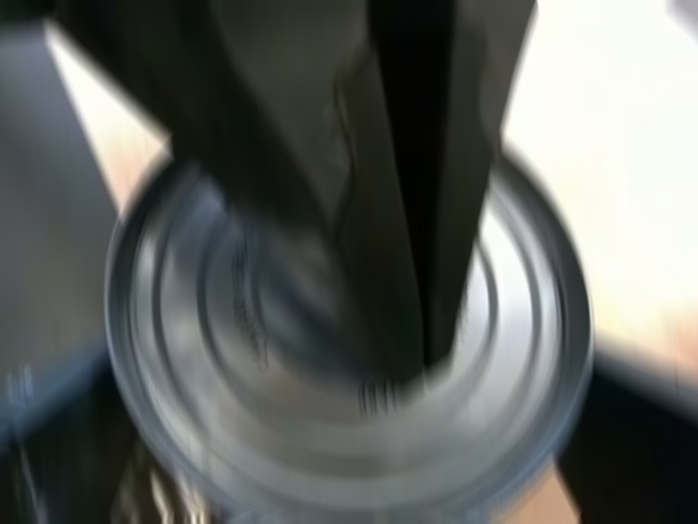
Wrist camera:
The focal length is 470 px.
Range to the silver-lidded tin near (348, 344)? Approx. 0.07m.
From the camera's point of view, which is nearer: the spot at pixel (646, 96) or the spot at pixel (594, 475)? The spot at pixel (594, 475).
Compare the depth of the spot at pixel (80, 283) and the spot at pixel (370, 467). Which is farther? The spot at pixel (80, 283).
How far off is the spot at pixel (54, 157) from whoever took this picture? Approx. 0.15m.
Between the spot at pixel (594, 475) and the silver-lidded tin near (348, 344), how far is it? Approx. 0.05m.
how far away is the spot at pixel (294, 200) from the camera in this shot Approx. 0.05m.
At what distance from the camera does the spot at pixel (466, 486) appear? Approx. 0.07m.
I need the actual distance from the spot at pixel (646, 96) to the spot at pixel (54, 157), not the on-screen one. Approx. 0.20m.
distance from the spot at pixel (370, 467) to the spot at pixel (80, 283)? Approx. 0.11m.
